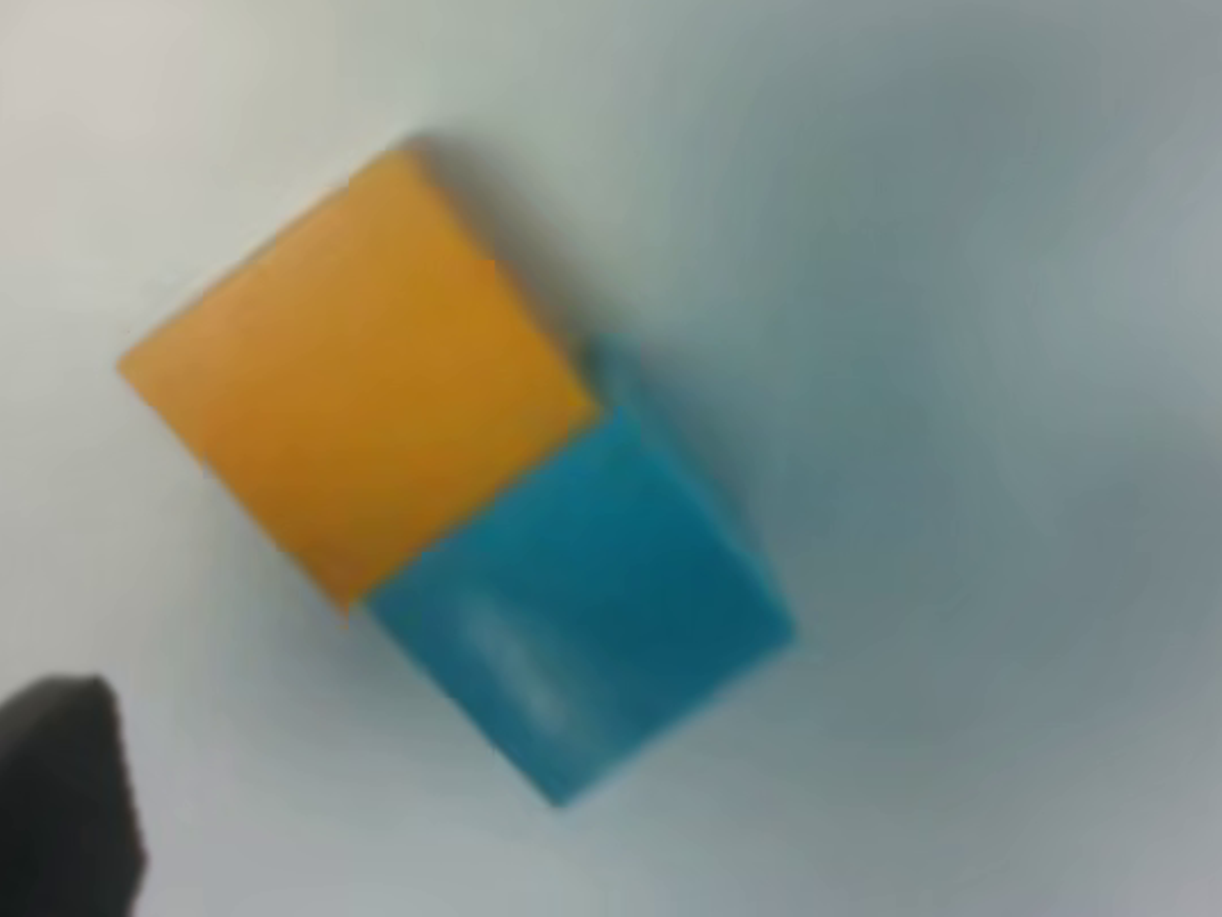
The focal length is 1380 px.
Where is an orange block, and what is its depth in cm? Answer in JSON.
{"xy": [363, 382], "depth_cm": 17.8}
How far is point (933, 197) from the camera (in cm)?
20.7
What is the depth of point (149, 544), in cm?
20.1
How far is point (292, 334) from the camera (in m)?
0.18
